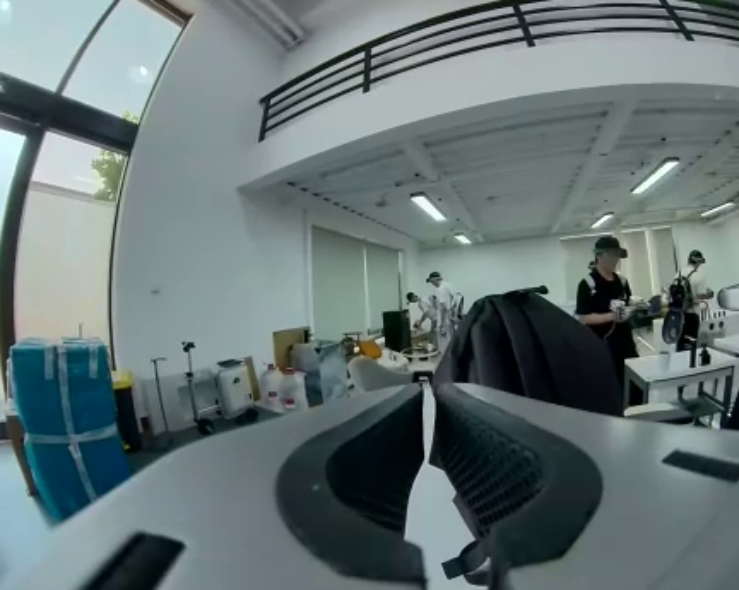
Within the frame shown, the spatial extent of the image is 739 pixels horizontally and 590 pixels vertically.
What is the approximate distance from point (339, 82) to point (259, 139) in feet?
3.75

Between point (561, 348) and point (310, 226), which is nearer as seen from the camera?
point (561, 348)

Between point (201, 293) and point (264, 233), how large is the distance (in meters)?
0.98

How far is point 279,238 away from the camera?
3090 millimetres

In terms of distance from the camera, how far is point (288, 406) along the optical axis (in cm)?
242.4

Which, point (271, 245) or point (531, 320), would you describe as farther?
point (271, 245)

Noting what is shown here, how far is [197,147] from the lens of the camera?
2098 mm

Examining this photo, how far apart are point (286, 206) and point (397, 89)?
1.98 metres

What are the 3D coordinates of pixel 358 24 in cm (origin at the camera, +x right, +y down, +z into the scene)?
(-29.8, -302.0, 204.4)

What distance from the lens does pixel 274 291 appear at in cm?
305.5

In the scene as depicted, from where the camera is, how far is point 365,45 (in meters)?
1.91

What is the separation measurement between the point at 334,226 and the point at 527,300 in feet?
12.44

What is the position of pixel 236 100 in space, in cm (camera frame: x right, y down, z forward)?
(-156.3, -205.1, 230.2)

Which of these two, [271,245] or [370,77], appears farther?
[271,245]

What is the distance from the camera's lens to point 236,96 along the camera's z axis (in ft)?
7.52

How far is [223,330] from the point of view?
250.6 centimetres

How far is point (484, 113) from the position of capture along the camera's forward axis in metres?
1.44

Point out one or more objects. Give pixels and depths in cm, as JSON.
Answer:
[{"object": "backpack", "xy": [534, 346], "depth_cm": 29.9}]
